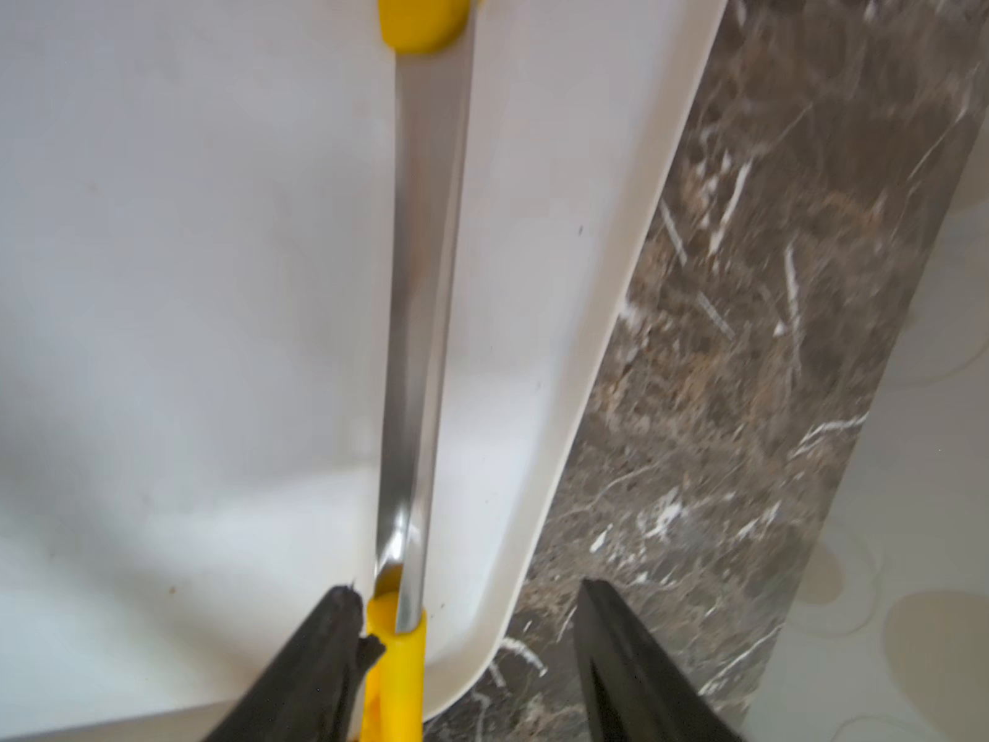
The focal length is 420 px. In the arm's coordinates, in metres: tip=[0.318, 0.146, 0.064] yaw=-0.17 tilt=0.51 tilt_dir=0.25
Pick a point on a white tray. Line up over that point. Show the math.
White tray: at (134, 163)
Going straight down, the gripper lands at: (402, 495)
Gap right in the image ≈ -0.057 m
Gap up in the image ≈ 0.090 m
Image right, in the arm's axes = (cos(yaw), sin(yaw)) = (cos(-0.17), sin(-0.17)) = (0.986, -0.169)
Image up, in the arm's axes = (-sin(yaw), cos(yaw)) = (0.169, 0.986)
Move = gap right * image right + gap up * image up = -0.057 * (0.986, -0.169) + 0.090 * (0.169, 0.986) = (-0.041, 0.098) m
New position = tip + move = (0.318, 0.146) + (-0.041, 0.098) = (0.277, 0.244) m
Length of the move = sqrt((-0.041)^2 + 0.098^2) = 0.106 m
Lined up before moving (within 0.02 m)? 0.106 >= 0.02, so no
